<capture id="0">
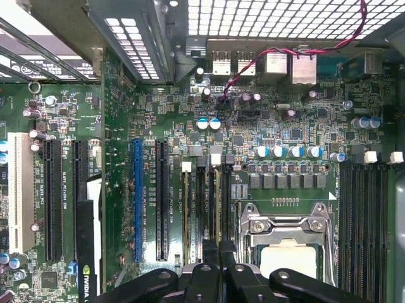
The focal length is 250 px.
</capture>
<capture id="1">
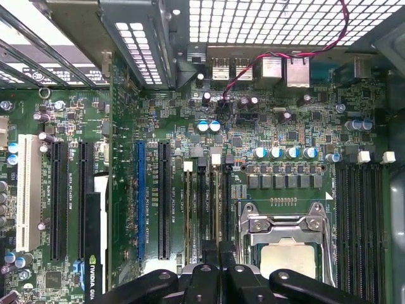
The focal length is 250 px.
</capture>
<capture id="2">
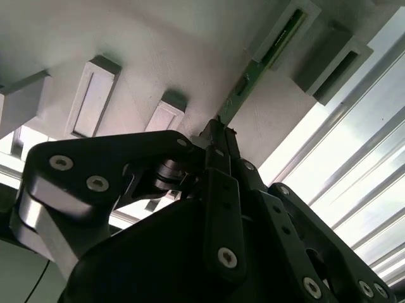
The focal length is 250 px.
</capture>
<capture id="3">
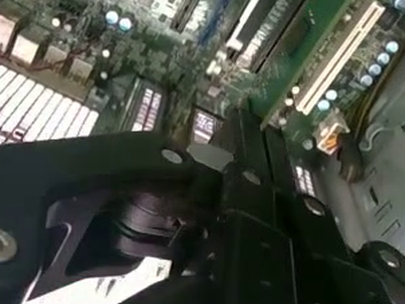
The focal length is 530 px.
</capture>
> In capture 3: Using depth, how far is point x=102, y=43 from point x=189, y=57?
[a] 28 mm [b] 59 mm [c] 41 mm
b
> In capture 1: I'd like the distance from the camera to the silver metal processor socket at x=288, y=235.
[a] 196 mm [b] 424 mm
a
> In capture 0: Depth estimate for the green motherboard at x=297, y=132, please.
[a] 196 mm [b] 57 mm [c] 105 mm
a
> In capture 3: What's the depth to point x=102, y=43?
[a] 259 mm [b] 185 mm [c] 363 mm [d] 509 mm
c
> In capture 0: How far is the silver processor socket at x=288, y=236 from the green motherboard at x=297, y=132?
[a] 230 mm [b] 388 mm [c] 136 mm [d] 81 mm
d
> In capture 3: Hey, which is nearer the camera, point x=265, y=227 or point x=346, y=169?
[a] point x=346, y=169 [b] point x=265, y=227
b
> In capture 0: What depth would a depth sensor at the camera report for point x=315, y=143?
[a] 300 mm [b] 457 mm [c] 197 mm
c
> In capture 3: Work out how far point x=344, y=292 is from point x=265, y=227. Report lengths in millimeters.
19 mm
